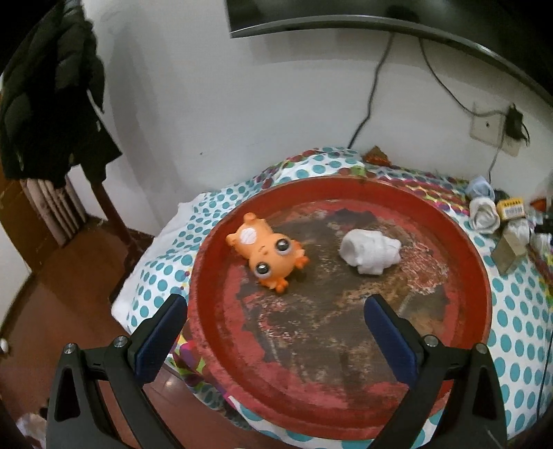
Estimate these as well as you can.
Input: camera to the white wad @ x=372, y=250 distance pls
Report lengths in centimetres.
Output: 20.0 cm
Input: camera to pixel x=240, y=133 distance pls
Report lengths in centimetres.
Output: 51.9 cm
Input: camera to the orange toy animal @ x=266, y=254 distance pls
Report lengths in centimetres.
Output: 20.1 cm
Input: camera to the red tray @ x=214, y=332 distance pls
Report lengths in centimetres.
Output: 17.6 cm
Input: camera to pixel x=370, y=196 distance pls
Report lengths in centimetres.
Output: 30.2 cm
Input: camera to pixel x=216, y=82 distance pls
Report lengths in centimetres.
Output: 43.3 cm
